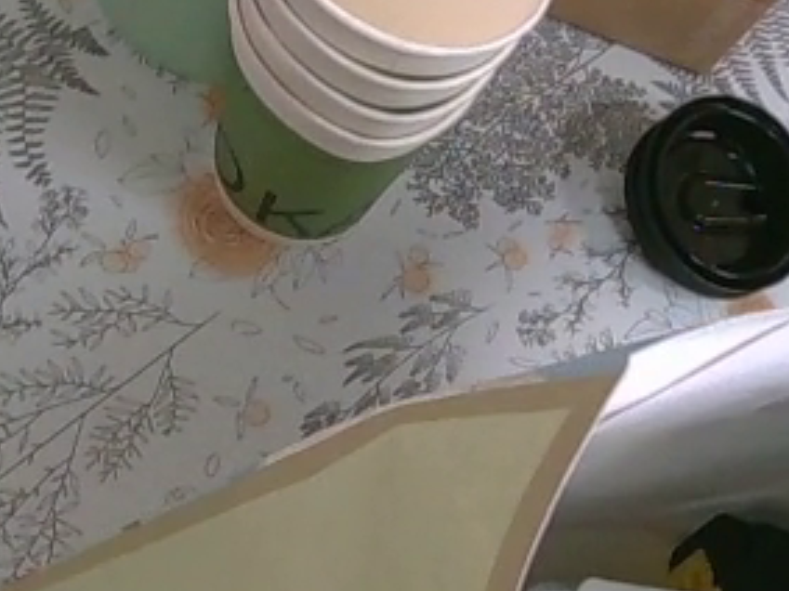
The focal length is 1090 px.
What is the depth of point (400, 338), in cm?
43.9
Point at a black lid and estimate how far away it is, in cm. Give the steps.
Location: (717, 185)
Edges: (675, 109), (764, 286)
Apparent size = sqrt((764 - 675)^2 + (286 - 109)^2) = 198 px
Actual size ≈ 8.8 cm
Distance = focal length * actual size / apparent size = 1090 * 8.8 / 198 = 48.4 cm
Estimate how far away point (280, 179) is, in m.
0.38
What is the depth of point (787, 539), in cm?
25.2
